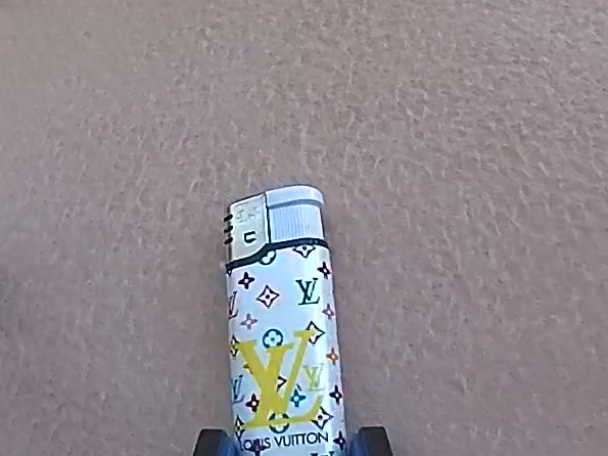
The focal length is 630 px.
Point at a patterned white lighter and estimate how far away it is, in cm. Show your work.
Pixel: (284, 326)
Edge pixels: (231, 384), (340, 377)
Apparent size = √((340 − 231)² + (384 − 377)²) = 109 px
Actual size ≈ 2.2 cm
Depth = focal length × actual size ÷ apparent size = 630 × 2.2 ÷ 109 = 12.7 cm
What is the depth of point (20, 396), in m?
0.150
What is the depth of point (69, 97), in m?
0.177
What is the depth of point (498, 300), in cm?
13.1
